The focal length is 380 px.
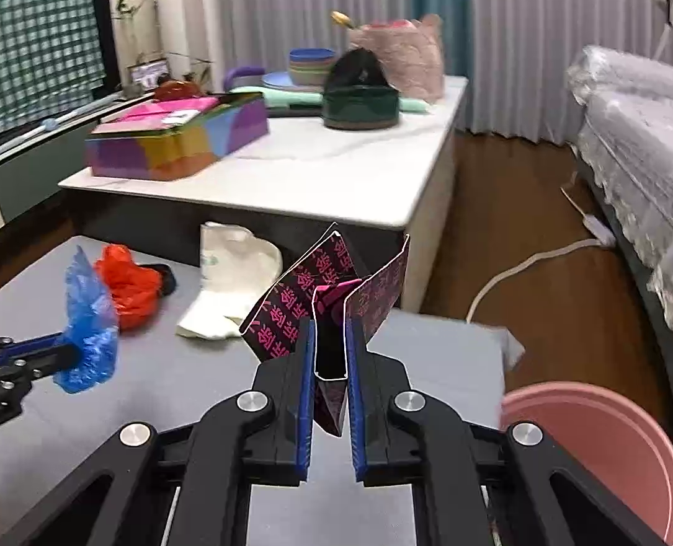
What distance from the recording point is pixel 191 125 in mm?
448

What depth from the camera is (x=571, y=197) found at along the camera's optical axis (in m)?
1.247

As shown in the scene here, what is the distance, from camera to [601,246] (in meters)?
0.973

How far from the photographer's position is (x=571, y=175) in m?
1.449

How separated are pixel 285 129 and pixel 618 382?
823 mm

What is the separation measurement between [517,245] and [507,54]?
1.286 m

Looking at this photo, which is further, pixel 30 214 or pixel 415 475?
pixel 30 214

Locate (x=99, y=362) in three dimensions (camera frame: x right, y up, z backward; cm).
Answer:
(-15.4, -6.3, -21.1)

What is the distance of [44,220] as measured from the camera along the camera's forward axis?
1.336m

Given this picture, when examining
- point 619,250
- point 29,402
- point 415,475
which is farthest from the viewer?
point 619,250

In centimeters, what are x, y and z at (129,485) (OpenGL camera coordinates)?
(-3.8, -4.1, -5.5)

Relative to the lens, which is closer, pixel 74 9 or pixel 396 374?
pixel 396 374

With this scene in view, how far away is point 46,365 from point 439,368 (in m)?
0.305

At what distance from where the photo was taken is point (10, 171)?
985 millimetres

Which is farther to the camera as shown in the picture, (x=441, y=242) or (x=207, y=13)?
(x=207, y=13)

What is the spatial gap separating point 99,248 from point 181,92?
0.297 m

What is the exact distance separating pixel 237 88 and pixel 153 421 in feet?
2.711

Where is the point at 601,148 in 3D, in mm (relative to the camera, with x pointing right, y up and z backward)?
(919, 403, -1026)

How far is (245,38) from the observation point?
2035mm

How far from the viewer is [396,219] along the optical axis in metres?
0.343

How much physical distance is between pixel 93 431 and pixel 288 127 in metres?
0.571

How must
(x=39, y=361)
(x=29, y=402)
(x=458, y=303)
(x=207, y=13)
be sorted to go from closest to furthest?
(x=39, y=361) < (x=29, y=402) < (x=458, y=303) < (x=207, y=13)

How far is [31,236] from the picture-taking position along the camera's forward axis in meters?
1.238
